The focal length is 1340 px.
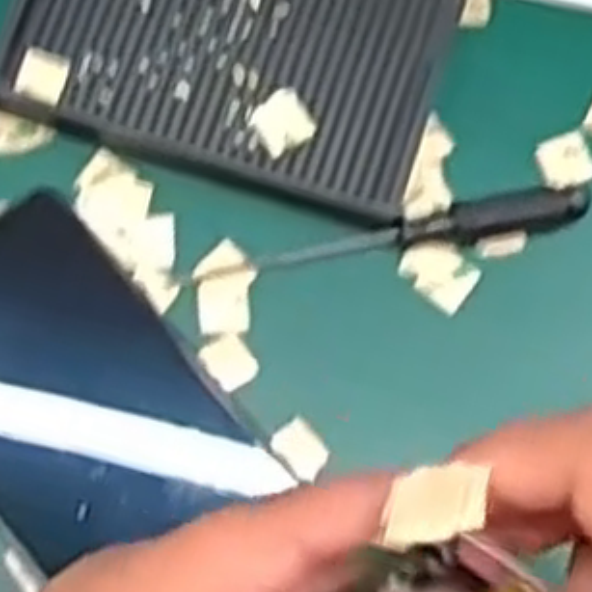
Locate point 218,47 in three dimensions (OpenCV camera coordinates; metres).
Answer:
(-0.025, -0.080, 0.429)

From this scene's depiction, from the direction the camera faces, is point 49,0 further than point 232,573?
Yes

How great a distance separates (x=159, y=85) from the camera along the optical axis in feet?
1.396

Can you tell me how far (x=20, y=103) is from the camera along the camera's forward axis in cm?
42.9

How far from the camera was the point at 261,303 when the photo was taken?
424 millimetres

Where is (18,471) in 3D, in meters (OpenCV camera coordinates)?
(-0.083, 0.052, 0.397)

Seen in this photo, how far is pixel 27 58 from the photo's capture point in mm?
424

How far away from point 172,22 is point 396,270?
108mm

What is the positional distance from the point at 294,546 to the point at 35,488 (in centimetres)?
12.0

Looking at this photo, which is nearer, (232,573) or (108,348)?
(232,573)

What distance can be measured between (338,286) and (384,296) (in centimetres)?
1.5

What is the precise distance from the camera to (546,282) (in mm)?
433

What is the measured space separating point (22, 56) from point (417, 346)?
0.156m

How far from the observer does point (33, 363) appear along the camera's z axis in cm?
40.9

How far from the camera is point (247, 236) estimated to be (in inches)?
16.85

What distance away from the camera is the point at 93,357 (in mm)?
412

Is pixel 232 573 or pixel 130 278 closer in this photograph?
pixel 232 573

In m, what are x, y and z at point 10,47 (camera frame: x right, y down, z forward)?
(-0.091, -0.080, 0.424)

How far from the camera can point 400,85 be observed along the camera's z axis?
0.427m

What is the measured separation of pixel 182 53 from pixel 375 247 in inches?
3.46

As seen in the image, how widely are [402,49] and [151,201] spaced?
0.308ft
